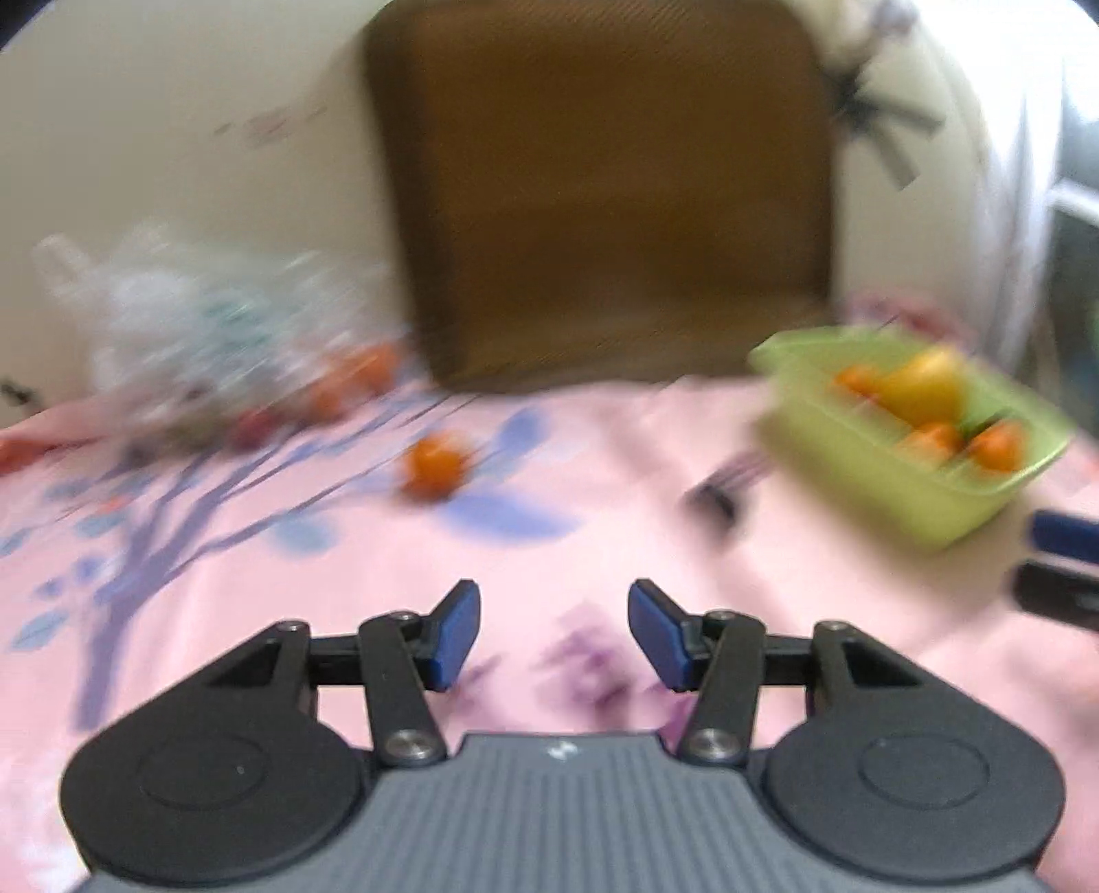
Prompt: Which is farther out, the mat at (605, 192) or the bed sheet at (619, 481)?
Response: mat

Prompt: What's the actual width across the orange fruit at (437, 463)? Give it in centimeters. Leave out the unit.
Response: 3

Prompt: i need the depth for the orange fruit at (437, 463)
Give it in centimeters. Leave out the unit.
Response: 24

